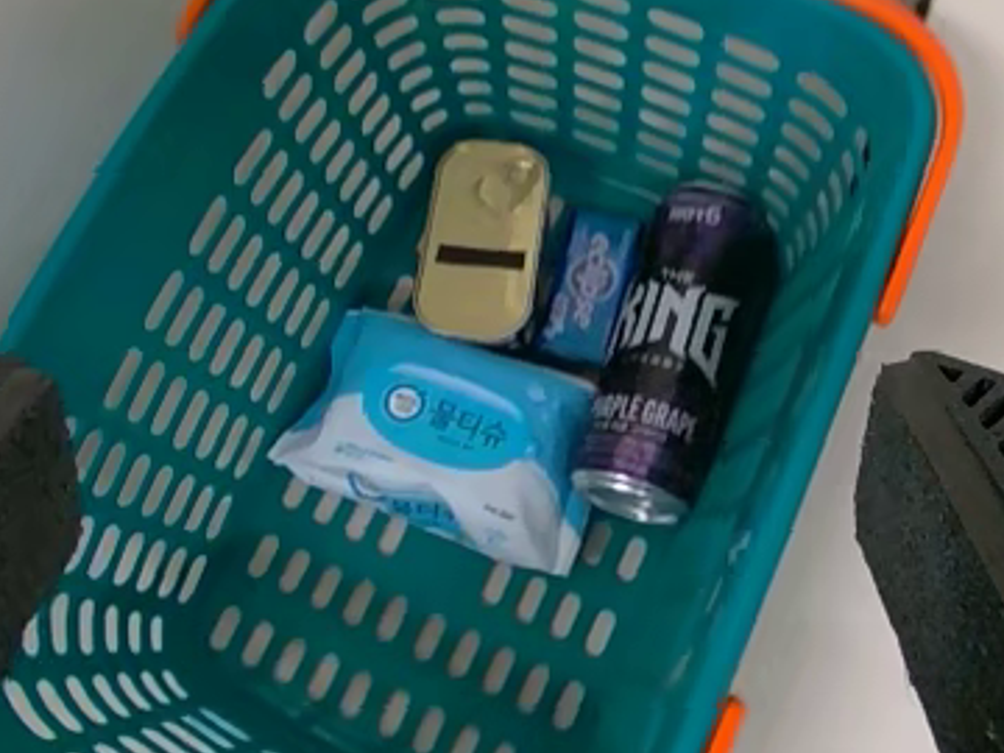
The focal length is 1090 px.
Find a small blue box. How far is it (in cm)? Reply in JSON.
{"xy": [595, 266], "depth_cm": 54.4}
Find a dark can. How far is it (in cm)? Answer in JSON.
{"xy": [701, 291], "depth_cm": 49.6}
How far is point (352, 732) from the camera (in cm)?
49.7
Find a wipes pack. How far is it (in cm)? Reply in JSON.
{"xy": [447, 433], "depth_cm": 49.6}
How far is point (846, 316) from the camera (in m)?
0.342
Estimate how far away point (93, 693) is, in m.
0.423
